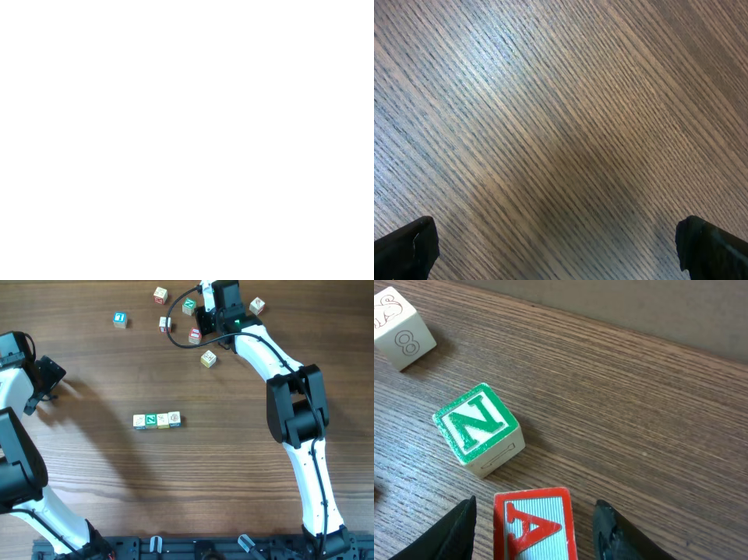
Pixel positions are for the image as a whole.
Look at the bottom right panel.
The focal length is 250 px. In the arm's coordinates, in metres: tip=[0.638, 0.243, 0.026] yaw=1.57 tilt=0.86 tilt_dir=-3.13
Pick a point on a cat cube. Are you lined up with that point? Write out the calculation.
Cat cube: at (391, 326)
Where the gripper would land if lowered straight down: (534, 511)
Error right in the picture ≈ -0.079 m
Error up in the picture ≈ 0.096 m
Picture right, in the arm's axes = (cos(yaw), sin(yaw)) = (cos(1.57), sin(1.57)) = (0.001, 1.000)
Picture up, in the arm's axes = (-sin(yaw), cos(yaw)) = (-1.000, 0.001)
Move = error right × picture right + error up × picture up = -0.079 × (0.001, 1.000) + 0.096 × (-1.000, 0.001) = (-0.096, -0.079) m
Target = tip + move = (0.638, 0.243) + (-0.096, -0.079) = (0.542, 0.164) m
Distance to move = √((-0.096)² + (-0.079)²) = 0.124 m
Lined up (within 0.02 m)? 0.124 ≥ 0.02, so no
